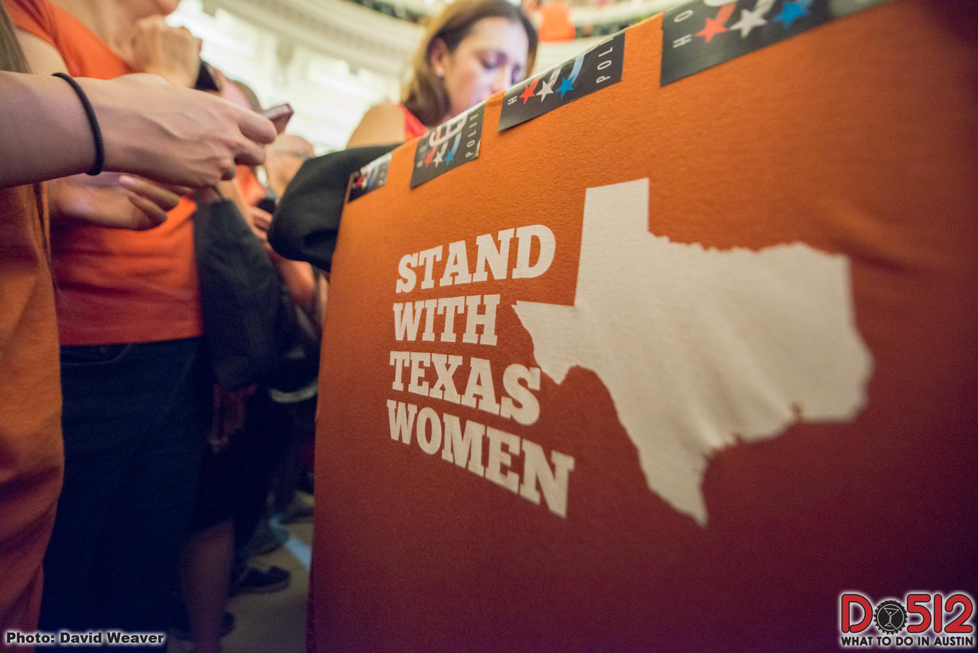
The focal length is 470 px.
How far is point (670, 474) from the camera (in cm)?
25.6
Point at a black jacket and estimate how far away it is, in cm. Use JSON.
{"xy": [317, 205], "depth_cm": 51.6}
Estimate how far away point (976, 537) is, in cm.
20.0
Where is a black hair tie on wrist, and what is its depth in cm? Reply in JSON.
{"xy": [92, 122], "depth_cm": 31.3}
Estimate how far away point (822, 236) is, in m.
0.22
